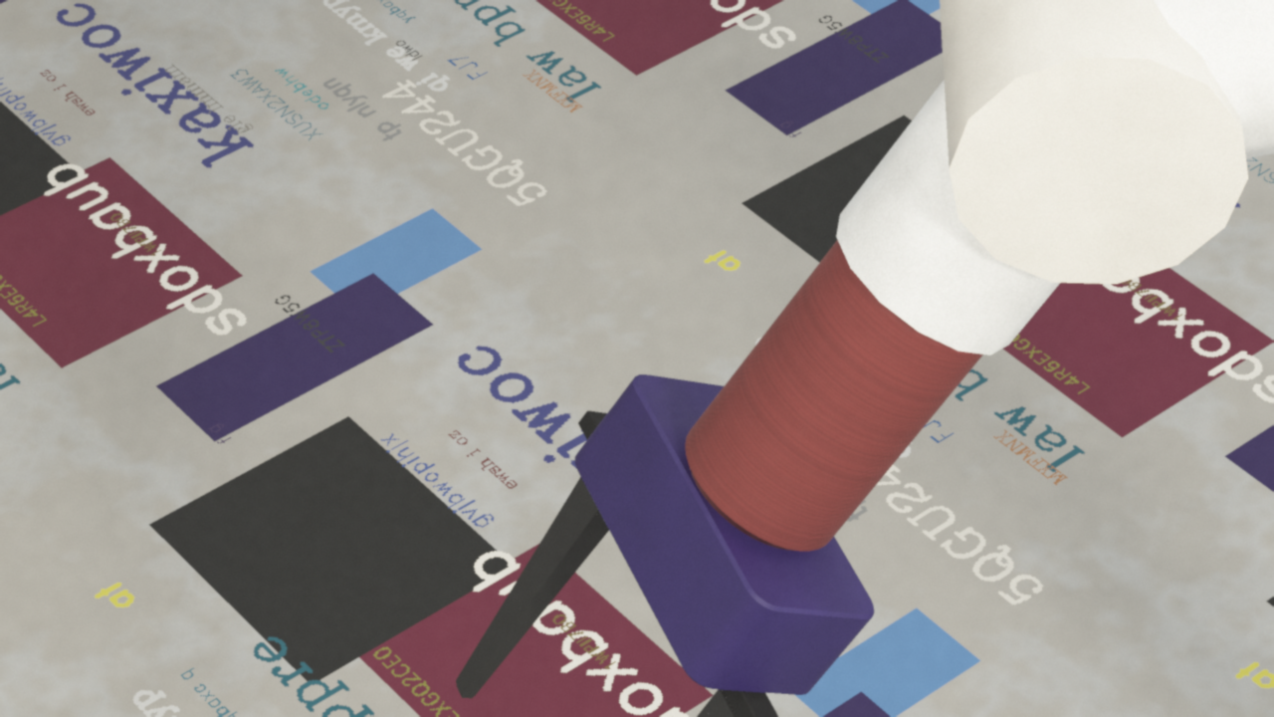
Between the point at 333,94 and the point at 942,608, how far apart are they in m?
0.420

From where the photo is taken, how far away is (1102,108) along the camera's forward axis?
2.540 ft

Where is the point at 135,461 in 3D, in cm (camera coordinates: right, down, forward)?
(-20.7, 4.3, 138.8)

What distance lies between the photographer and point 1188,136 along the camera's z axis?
779 millimetres

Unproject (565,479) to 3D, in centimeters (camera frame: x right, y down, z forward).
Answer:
(-2.9, 5.0, 138.1)

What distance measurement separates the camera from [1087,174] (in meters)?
0.788

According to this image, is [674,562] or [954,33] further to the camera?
[674,562]

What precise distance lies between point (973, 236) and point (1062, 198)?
0.092 ft

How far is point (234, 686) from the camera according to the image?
51.06 inches

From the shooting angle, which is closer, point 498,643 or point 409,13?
point 498,643

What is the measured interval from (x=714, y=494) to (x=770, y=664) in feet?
0.154

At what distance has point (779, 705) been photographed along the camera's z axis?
129.0 centimetres

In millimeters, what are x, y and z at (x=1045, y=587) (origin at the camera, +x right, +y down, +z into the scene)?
(163, 91, 1336)

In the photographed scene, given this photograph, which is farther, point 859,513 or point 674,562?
point 859,513

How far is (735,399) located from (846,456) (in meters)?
0.034

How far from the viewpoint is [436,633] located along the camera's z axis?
1.317m

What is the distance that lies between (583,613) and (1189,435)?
27.1 cm

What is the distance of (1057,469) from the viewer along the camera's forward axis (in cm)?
138.5

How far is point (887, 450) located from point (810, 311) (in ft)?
0.138

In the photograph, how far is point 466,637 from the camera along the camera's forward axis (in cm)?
131.6

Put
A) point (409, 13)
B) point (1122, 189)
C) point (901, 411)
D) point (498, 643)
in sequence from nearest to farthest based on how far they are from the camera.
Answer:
point (1122, 189), point (901, 411), point (498, 643), point (409, 13)

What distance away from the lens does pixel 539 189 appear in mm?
1517

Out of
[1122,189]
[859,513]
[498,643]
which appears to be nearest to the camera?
[1122,189]
